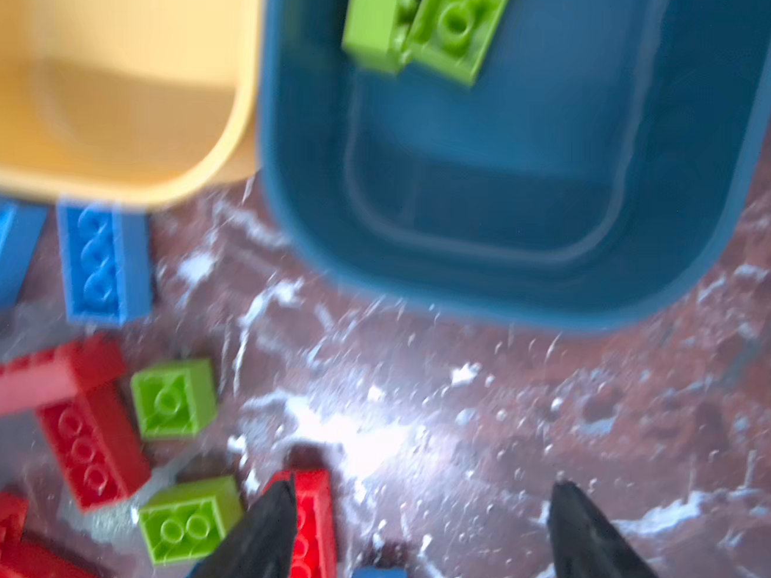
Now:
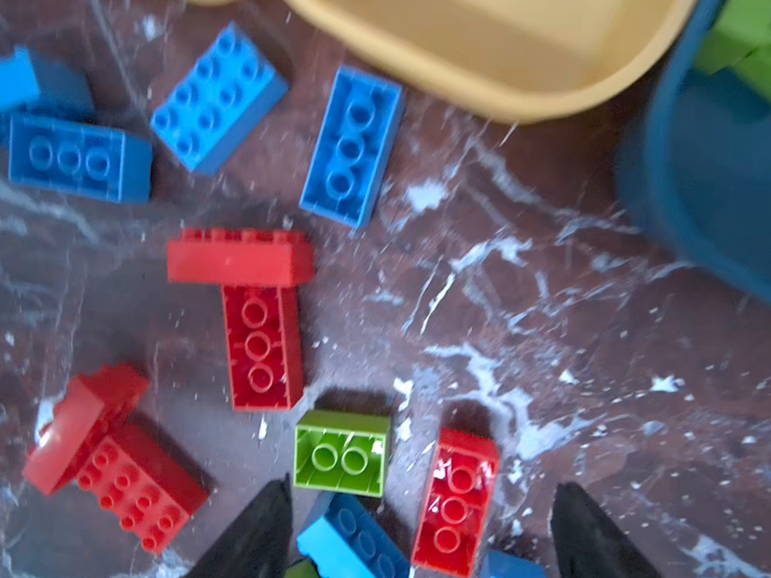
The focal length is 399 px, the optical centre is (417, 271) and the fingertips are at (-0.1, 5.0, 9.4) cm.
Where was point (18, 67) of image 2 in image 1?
out of view
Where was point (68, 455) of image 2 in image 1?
out of view
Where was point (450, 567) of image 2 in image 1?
out of view
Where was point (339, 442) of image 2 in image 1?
[177, 514]
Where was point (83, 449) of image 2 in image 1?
out of view
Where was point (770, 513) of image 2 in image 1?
[599, 464]
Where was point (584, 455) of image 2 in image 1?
[415, 459]
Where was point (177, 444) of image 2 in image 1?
[69, 548]
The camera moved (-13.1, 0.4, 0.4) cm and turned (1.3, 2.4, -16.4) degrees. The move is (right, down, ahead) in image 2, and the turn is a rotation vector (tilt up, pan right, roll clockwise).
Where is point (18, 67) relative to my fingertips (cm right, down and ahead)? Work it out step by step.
Match in image 1: out of view, so can't triangulate
Estimated depth ~ 19.3 cm
Right of the camera ~ -19.3 cm
Down from the camera ~ -9.3 cm
From the fingertips = (right, down, depth) - fingertips = (-19.3, -9.3, 19.3) - (-0.1, 5.0, 9.4) = (-19.2, -14.3, 9.9) cm
Would the fingertips close on that exact spot? no
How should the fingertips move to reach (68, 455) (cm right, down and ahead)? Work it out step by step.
Match in image 1: out of view, so can't triangulate
Estimated depth ~ 21.2 cm
Right of the camera ~ -18.6 cm
Down from the camera ~ 9.1 cm
From the fingertips = (right, down, depth) - fingertips = (-18.6, 9.1, 21.2) - (-0.1, 5.0, 9.4) = (-18.5, 4.1, 11.8) cm
Would the fingertips close on that exact spot? no
